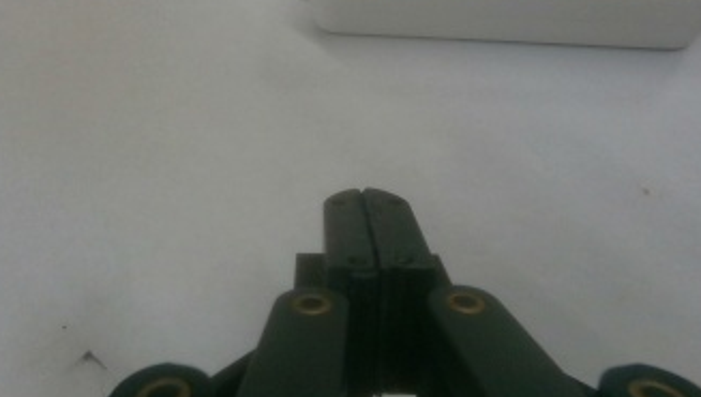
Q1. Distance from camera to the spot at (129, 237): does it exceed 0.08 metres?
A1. yes

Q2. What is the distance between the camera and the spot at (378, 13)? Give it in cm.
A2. 19.6 centimetres

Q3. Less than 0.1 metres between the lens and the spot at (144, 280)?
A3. no

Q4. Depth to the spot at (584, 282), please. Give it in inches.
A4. 6.3 inches

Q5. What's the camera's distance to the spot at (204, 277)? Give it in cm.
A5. 15.9 centimetres

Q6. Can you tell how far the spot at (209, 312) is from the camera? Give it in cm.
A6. 15.3 centimetres

